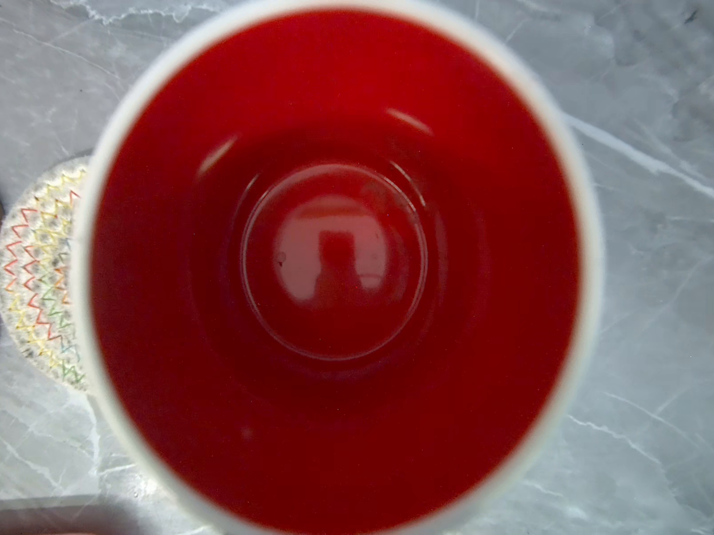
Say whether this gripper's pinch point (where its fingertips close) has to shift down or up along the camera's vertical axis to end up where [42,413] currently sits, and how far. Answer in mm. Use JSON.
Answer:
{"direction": "down", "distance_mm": 21}

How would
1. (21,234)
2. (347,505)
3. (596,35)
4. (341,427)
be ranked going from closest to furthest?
1. (347,505)
2. (341,427)
3. (21,234)
4. (596,35)

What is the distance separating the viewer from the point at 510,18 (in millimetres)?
140

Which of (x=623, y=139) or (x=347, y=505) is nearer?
(x=347, y=505)

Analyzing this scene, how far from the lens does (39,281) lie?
126 mm

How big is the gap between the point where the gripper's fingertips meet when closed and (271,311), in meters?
0.050

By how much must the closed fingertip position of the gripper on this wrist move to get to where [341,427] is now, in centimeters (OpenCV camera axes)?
(0.7, -0.7, -1.2)

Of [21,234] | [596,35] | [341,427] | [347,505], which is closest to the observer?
[347,505]

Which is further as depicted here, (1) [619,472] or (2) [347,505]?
(1) [619,472]

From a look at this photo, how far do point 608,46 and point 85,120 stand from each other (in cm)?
24.2

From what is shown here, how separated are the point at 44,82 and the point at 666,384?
0.322 m

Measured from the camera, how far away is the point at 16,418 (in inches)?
5.34

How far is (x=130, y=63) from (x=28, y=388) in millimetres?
159

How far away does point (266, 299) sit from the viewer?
125 mm

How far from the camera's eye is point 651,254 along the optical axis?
6.03 inches

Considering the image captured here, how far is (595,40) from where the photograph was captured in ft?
0.472

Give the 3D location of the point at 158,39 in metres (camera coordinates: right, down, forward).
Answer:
(-0.092, -0.100, 0.128)

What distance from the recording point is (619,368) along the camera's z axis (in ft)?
0.514

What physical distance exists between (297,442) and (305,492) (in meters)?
0.012

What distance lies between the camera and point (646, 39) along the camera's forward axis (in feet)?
0.477

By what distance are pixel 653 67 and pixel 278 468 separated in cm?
21.0

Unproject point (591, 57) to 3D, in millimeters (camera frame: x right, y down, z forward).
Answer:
(104, -88, 144)

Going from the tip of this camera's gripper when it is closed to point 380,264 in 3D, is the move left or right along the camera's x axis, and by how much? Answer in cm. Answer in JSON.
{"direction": "right", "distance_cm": 2.1}

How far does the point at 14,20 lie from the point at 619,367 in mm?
324

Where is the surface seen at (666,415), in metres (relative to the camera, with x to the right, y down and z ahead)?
(0.143, 0.065, 0.160)

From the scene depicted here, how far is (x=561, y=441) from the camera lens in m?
0.157

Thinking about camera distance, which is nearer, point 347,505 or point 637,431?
point 347,505
